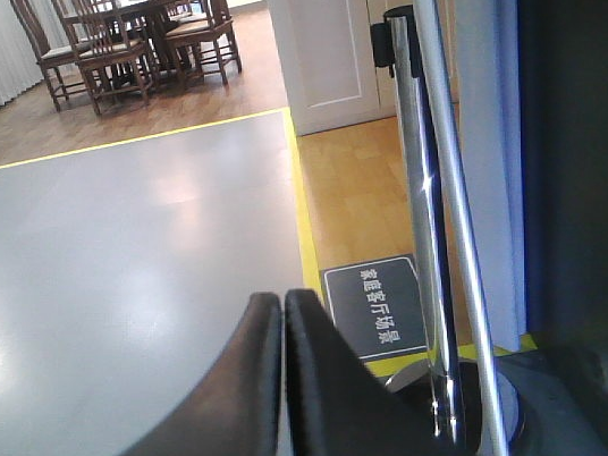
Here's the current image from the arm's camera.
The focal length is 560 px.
* **the floor sign at pixel column 376, row 306 camera range:** 163 centimetres
* **the surface at column 576, row 394 camera range:** 116 centimetres
* **the surface at column 344, row 151 camera range:** 258 centimetres
* **the surface at column 342, row 183 camera range:** 236 centimetres
* **the surface at column 575, row 352 camera range:** 111 centimetres
* **the surface at column 356, row 168 camera range:** 246 centimetres
* **the surface at column 38, row 256 camera range:** 237 centimetres
